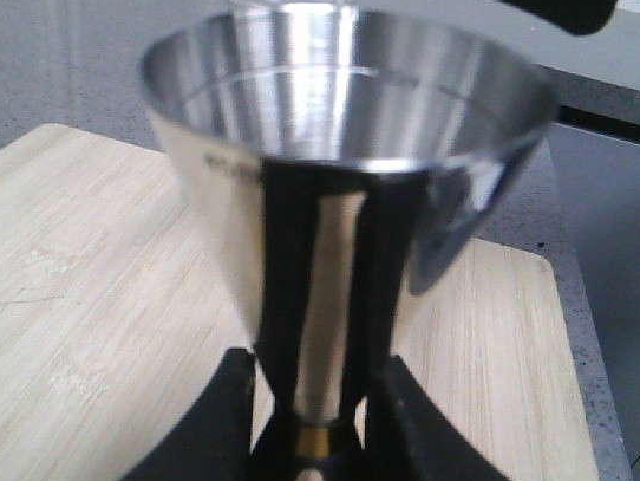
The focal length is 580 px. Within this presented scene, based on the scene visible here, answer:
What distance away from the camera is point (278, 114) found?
0.381ft

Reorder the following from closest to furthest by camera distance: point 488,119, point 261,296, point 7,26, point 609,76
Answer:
point 261,296 < point 488,119 < point 7,26 < point 609,76

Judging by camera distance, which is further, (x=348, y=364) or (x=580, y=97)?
(x=580, y=97)

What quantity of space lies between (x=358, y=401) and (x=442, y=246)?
0.037 metres

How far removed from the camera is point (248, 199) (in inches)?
2.72

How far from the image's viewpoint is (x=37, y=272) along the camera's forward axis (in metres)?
0.238

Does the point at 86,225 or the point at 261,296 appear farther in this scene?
the point at 86,225

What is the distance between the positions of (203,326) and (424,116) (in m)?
0.146

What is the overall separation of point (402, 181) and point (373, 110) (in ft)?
0.188

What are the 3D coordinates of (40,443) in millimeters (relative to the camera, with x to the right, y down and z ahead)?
(-85, 62, 179)

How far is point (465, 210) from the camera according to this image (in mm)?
76

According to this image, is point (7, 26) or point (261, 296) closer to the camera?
point (261, 296)

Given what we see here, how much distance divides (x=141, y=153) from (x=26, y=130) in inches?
2.70

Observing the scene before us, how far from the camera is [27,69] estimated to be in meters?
0.403

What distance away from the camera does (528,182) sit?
435mm

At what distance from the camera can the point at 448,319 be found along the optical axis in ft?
0.865

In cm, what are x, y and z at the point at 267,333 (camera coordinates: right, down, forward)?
(-0.8, 1.4, 8.7)

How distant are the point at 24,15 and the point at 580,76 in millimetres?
598

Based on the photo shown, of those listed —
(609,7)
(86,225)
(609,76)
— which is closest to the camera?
(609,7)

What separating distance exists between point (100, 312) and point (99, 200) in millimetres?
80

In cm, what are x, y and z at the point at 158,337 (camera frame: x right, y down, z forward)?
(-6.1, 3.7, 22.3)

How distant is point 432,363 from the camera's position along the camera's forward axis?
240mm

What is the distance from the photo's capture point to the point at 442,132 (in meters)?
0.114
